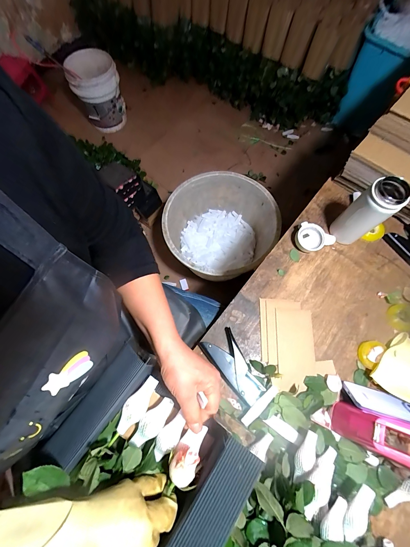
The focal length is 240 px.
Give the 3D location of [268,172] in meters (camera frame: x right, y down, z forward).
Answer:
(0.466, -0.740, 1.764)

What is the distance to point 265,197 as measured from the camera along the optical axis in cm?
111.8

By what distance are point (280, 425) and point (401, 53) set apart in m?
1.897

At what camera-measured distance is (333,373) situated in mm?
497

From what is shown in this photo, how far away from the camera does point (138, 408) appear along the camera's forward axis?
0.353 metres

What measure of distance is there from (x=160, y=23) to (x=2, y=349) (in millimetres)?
2798

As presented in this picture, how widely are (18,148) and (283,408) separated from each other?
552mm

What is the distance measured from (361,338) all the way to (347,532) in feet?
1.063

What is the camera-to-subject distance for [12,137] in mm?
171

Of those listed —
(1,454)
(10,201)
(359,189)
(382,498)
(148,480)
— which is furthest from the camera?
(359,189)

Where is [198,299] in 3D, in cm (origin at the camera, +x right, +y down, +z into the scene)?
(-1.6, 6.5, 60.2)

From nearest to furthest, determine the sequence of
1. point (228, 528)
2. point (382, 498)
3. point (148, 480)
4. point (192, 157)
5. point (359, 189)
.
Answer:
point (228, 528) → point (148, 480) → point (382, 498) → point (359, 189) → point (192, 157)

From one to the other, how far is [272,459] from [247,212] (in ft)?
3.548

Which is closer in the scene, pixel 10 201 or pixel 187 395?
pixel 10 201

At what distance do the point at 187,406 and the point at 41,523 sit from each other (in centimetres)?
17.9

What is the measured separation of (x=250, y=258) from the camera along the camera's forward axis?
4.449 feet

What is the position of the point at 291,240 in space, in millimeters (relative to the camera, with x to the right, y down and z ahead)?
(218, -84, 603)

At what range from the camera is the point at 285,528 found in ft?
1.167

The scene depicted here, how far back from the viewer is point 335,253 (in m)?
0.587

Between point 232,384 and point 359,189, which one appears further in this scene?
point 359,189

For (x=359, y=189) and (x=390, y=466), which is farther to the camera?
(x=359, y=189)

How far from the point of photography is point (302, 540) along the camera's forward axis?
336mm

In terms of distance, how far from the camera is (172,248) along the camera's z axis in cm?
106.6
